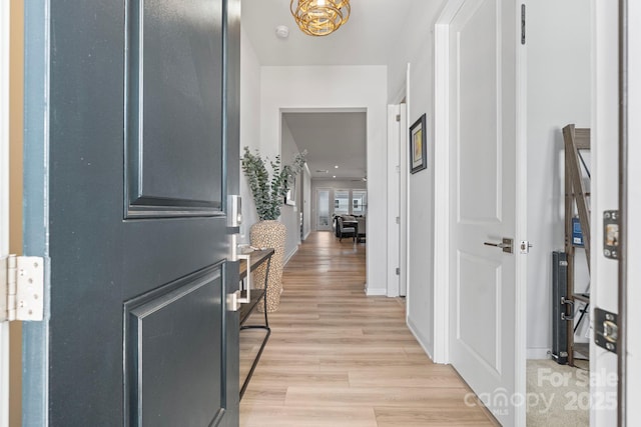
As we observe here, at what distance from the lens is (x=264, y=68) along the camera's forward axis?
3.73 metres

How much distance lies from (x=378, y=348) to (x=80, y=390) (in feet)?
6.81

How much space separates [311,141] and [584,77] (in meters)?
6.05

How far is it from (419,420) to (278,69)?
12.5 feet

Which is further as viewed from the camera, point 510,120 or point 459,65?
point 459,65

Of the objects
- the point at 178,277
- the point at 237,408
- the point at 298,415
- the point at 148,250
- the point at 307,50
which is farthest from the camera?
the point at 307,50

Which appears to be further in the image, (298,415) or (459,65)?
(459,65)

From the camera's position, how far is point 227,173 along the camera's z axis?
1.04 metres

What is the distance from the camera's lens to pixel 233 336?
1119mm

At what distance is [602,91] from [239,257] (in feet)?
3.43

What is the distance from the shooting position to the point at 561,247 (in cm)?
204

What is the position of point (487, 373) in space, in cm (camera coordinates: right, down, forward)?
(86, 83, 152)

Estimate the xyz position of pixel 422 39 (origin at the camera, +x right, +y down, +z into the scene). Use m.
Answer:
(0.80, -1.37, 2.31)

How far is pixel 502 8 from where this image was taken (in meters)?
1.38

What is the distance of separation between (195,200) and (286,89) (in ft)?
10.9

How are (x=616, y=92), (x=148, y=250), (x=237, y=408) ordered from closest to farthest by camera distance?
(x=616, y=92) < (x=148, y=250) < (x=237, y=408)

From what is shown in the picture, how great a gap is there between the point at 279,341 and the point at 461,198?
170 cm

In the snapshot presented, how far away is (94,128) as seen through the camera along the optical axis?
49 cm

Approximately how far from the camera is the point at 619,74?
394 mm

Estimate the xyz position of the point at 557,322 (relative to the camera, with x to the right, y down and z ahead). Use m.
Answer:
(1.58, 0.73, 1.97)

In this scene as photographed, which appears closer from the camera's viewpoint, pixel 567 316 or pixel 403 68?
pixel 567 316

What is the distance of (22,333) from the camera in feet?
1.34

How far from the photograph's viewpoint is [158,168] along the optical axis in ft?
2.18
